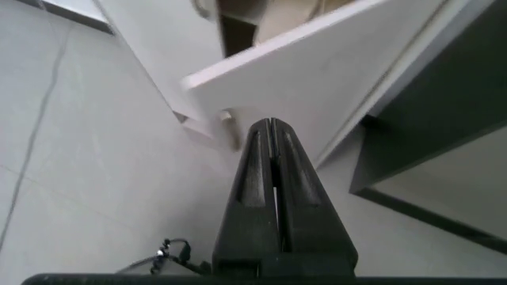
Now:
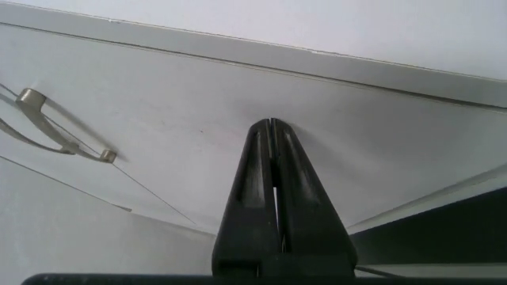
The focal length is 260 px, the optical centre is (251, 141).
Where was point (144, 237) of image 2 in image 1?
[191, 144]
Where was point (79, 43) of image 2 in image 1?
out of view
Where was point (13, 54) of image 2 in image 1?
out of view
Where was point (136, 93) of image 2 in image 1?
out of view
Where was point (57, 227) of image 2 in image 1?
[124, 125]
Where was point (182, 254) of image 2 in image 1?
[220, 162]
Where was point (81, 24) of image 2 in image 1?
out of view
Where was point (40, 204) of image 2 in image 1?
[112, 106]
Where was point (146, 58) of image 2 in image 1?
out of view
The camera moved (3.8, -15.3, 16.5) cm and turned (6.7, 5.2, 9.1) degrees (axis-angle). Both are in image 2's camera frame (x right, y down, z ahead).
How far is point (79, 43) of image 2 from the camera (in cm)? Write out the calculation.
In image 1: out of view, so can't triangulate
Depth by eye ≈ 12.9 cm
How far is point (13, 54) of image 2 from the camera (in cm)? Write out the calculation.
In image 1: out of view, so can't triangulate
Depth by eye ≈ 15.4 cm
